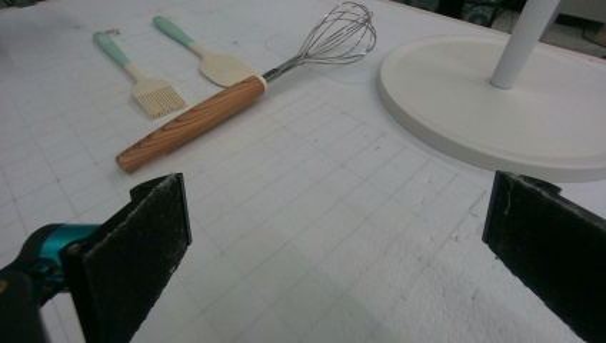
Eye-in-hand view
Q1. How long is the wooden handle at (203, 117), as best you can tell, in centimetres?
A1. 12.1cm.

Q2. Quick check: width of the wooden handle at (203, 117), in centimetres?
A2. 1.9cm.

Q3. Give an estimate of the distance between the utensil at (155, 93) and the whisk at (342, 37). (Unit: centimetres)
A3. 21.6cm.

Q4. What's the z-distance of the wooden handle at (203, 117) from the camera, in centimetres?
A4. 22.2cm.

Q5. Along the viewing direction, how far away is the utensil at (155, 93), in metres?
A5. 0.260m.

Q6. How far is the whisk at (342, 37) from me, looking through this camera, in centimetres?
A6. 36.0cm.

